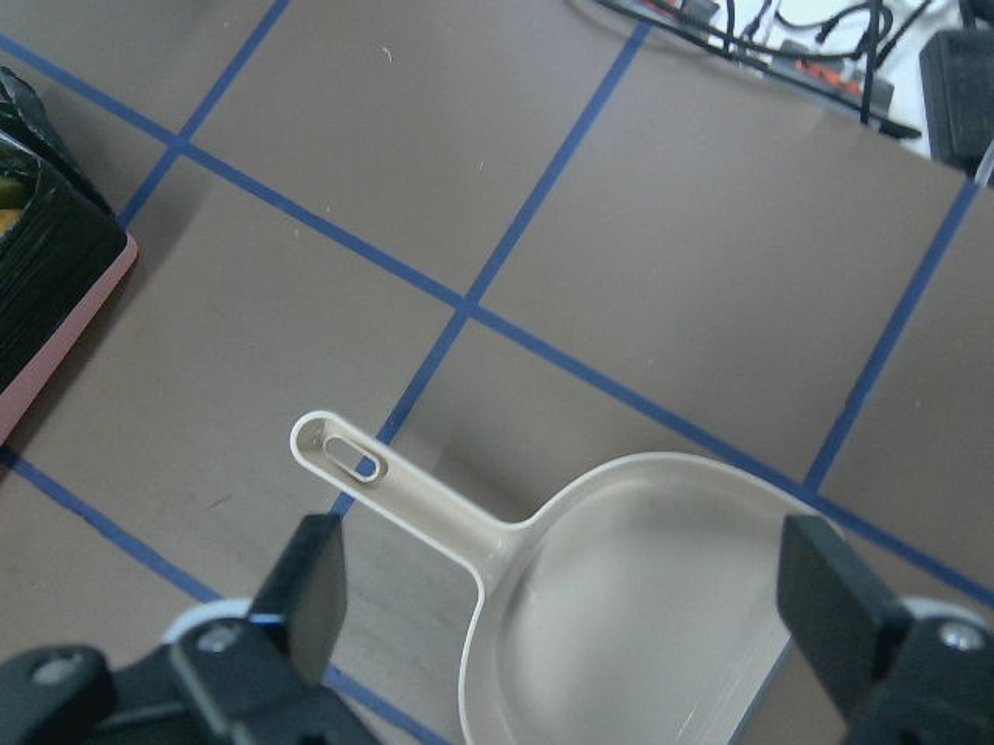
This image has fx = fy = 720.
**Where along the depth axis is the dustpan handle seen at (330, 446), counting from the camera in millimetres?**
450 millimeters

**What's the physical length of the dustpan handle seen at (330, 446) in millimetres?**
149 millimeters

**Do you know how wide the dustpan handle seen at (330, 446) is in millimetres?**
34 millimeters

